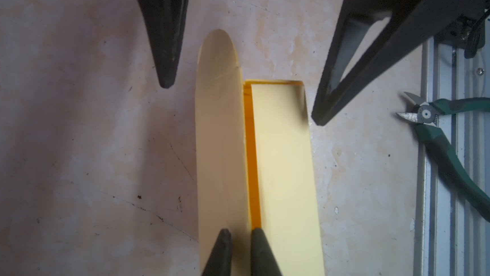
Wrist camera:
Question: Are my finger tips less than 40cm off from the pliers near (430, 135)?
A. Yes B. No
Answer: A.

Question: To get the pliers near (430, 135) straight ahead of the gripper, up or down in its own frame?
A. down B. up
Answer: A.

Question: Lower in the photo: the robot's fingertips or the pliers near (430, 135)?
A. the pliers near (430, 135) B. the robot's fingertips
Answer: B.

